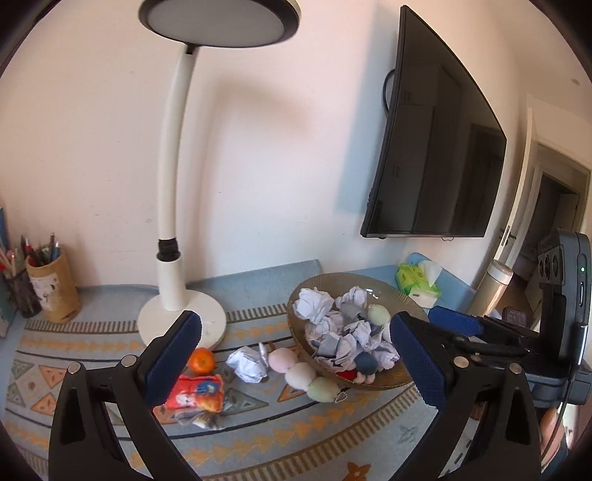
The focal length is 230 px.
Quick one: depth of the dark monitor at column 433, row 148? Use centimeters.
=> Depth: 42.3 cm.
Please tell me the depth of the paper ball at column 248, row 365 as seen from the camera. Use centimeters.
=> 26.9 cm, roughly.
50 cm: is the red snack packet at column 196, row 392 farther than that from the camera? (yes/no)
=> no
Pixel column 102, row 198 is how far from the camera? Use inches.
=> It's about 11.0 in away.
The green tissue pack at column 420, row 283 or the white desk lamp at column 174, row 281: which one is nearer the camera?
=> The nearer one is the white desk lamp.
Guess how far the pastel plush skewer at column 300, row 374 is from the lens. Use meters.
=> It's 0.276 m away.
